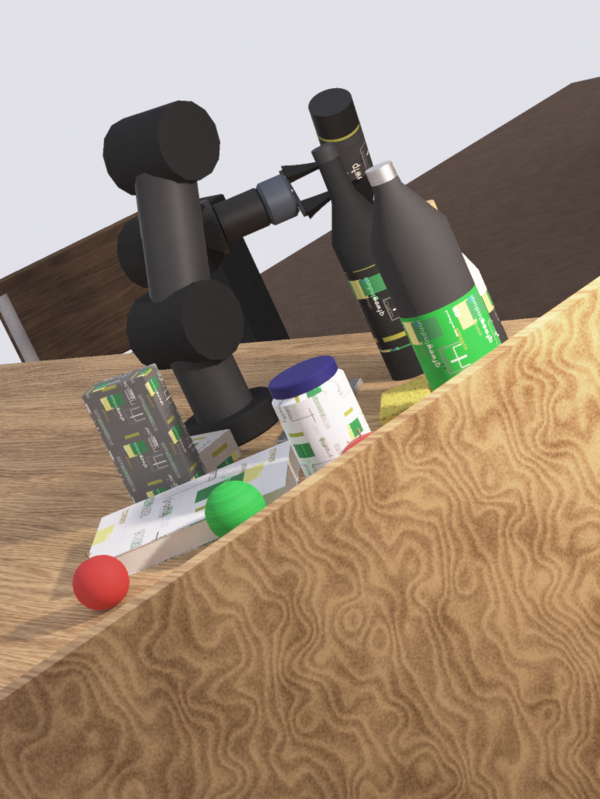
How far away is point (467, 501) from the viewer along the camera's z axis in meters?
1.783

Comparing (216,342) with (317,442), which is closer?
(317,442)

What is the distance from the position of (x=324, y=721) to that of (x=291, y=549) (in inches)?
5.60

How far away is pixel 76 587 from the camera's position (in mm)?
2244

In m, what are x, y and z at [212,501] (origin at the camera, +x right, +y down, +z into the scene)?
(-0.093, 0.109, 2.254)

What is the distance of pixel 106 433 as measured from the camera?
8.192 feet

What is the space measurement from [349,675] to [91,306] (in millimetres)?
2722

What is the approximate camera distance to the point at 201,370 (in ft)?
8.639

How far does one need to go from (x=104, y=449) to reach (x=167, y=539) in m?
0.610

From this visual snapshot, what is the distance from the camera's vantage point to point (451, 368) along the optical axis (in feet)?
7.268

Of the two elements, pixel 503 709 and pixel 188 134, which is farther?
pixel 188 134

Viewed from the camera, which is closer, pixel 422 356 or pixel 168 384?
pixel 422 356

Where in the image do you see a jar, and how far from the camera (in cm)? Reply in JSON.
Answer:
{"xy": [316, 411], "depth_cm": 223.0}

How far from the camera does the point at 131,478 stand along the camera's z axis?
98.86 inches

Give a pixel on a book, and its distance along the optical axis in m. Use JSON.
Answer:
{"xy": [183, 511], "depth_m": 2.377}

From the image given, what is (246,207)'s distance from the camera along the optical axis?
2.854 metres

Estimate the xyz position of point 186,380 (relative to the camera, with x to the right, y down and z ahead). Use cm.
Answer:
(-14.3, -2.4, 264.5)

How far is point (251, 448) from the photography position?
2605 millimetres

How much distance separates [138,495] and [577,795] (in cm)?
83.5
